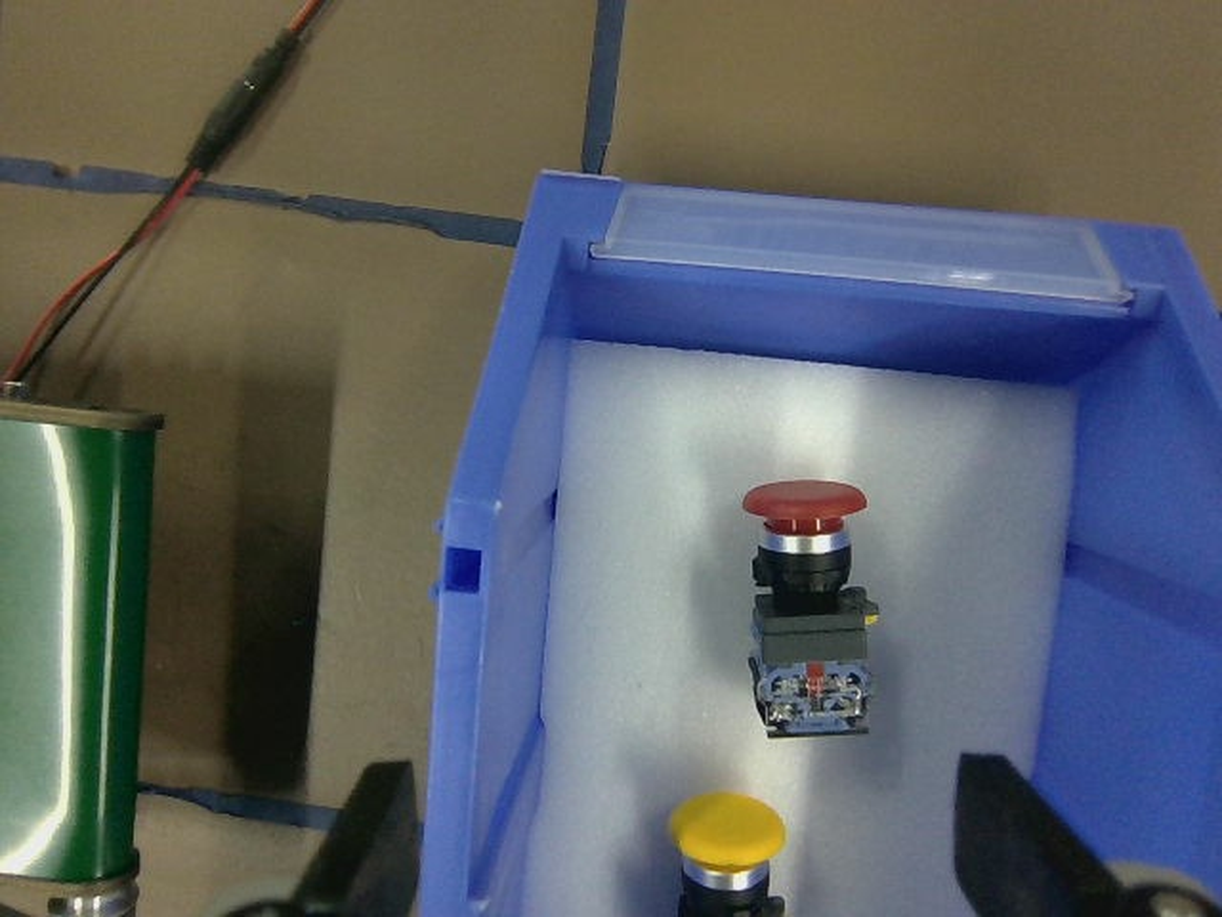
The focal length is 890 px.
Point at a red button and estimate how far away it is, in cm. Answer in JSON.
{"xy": [802, 505], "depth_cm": 27.3}
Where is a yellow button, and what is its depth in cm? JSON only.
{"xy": [726, 831], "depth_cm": 29.2}
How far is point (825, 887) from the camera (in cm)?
31.6
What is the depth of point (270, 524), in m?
0.348
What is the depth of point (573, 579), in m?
0.312
